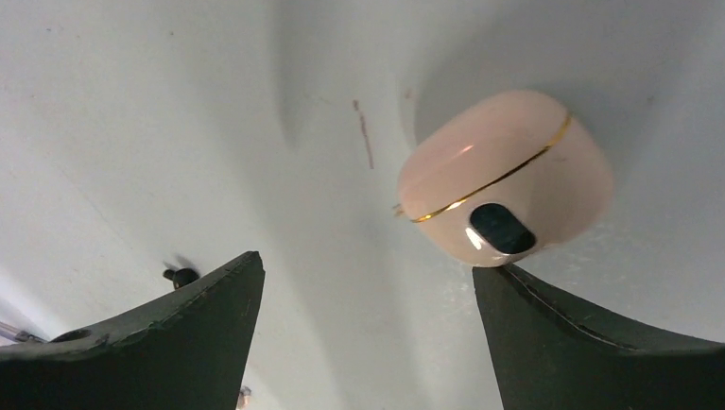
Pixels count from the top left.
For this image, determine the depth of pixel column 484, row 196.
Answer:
3.9in.
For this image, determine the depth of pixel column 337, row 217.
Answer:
6.6in.
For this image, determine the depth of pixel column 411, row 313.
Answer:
7.5in.
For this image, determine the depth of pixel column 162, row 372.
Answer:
3.0in.
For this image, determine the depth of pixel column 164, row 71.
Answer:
6.1in.
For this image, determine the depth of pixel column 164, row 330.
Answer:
3.1in.
